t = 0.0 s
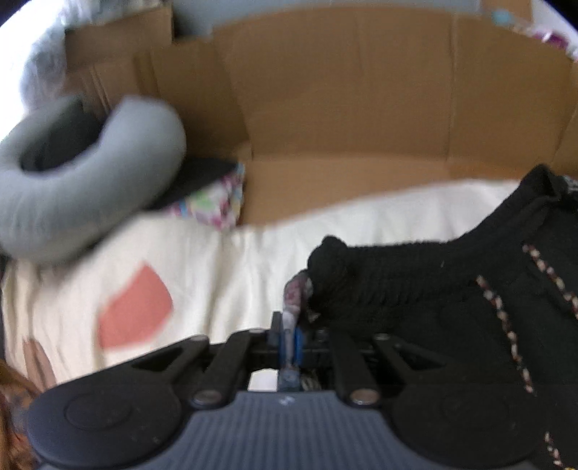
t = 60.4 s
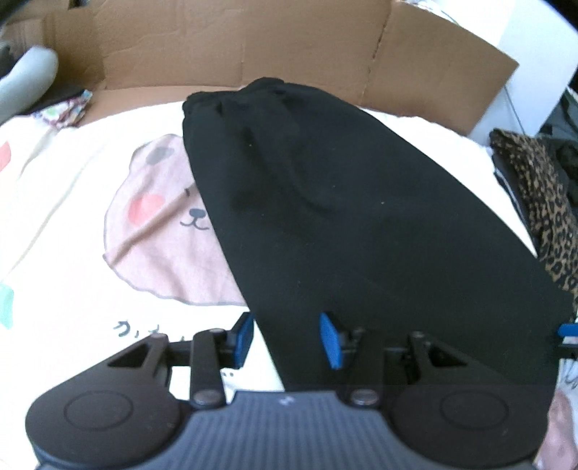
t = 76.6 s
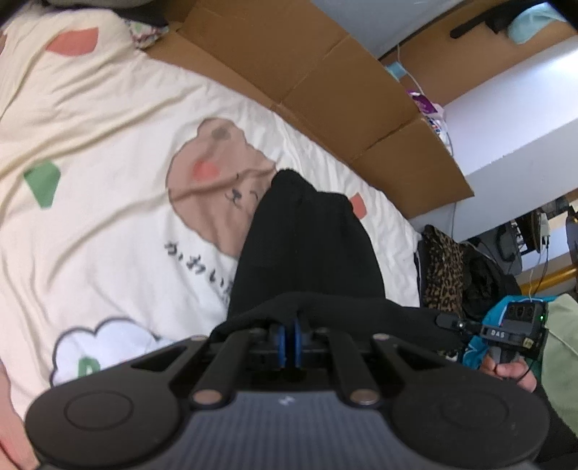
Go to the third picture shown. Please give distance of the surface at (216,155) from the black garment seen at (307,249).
~17.5 cm
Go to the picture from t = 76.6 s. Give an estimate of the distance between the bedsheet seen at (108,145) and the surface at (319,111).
They're about 42.3 cm apart.
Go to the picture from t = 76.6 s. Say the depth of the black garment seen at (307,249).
34.1 cm from the camera.
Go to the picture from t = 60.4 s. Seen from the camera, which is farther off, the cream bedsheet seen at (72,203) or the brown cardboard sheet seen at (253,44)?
That would be the brown cardboard sheet.
